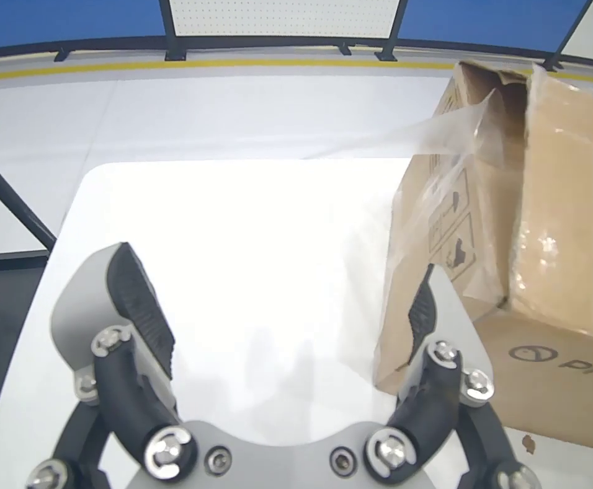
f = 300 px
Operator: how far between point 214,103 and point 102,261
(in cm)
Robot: 178.9 centimeters
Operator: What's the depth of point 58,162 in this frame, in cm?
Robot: It's about 125.9 centimeters away.
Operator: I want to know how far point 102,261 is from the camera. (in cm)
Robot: That's 9.0 centimeters.
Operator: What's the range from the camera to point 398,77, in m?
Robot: Roughly 2.041 meters.
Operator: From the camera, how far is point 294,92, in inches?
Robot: Around 70.4 inches.
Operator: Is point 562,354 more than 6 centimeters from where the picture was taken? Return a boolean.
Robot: true
